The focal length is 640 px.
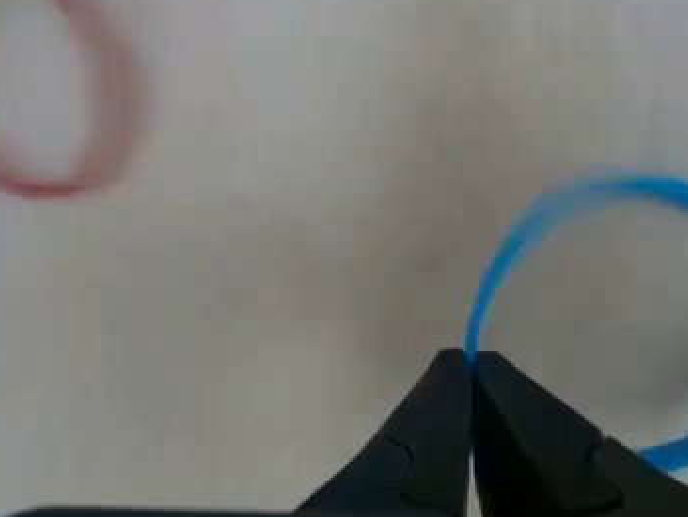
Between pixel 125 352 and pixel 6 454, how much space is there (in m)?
0.034

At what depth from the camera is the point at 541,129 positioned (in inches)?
4.18

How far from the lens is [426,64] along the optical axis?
0.350ft

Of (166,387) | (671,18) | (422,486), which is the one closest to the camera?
(422,486)

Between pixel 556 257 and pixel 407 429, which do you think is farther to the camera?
pixel 556 257

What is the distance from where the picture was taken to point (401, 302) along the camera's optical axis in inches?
4.50

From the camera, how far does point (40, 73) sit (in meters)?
0.115

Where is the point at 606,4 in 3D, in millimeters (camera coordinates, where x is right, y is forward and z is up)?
(43, 102, 41)

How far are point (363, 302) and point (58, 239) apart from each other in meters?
0.057

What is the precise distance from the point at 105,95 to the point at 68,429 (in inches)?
2.51

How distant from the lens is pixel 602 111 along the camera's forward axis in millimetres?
104

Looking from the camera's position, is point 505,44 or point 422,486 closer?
point 422,486

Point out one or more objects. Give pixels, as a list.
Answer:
- blue rubber band (651, 322)

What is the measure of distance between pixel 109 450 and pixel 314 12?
9.0cm

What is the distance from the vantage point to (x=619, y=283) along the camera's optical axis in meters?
0.109

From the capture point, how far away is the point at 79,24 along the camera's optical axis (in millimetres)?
113

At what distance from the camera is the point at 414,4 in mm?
105

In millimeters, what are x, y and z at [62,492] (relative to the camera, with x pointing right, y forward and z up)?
(-56, 129, -47)
